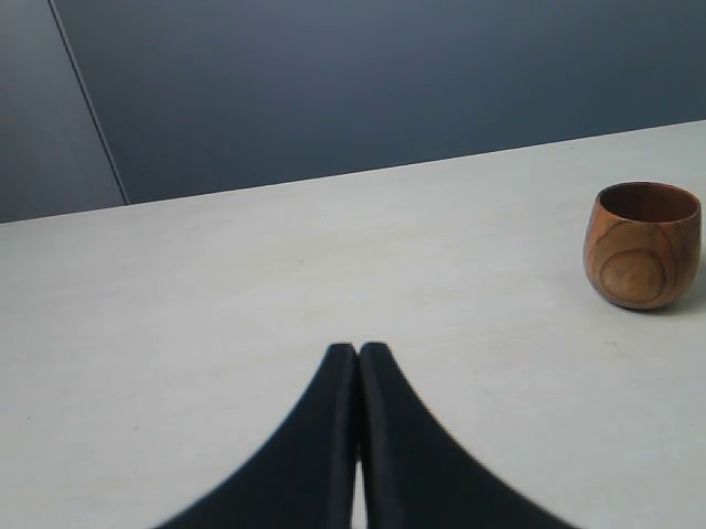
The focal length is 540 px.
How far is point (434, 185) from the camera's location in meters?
0.626

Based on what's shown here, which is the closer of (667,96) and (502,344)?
(502,344)

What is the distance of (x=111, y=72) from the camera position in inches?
33.82

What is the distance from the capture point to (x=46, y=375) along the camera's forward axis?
417 millimetres

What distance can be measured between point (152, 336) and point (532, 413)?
0.293 meters

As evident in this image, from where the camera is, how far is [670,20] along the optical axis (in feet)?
2.733

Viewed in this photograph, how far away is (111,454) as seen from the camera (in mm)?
342

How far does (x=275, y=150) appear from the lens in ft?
3.024

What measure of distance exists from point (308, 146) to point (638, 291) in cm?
63.2

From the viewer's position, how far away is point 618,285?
0.388 meters

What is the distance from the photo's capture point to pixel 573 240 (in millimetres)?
493

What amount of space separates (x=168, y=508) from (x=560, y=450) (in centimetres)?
22.2

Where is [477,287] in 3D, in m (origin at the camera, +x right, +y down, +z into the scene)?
(0.104, 0.039, 0.448)

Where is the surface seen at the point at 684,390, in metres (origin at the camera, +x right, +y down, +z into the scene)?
(0.204, 0.092, 0.335)

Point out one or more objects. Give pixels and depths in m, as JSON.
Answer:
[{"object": "cup", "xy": [643, 245], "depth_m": 0.364}]

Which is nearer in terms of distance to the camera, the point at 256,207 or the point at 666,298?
the point at 666,298

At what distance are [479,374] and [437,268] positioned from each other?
13.1 centimetres

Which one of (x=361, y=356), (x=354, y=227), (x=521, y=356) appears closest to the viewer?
(x=361, y=356)
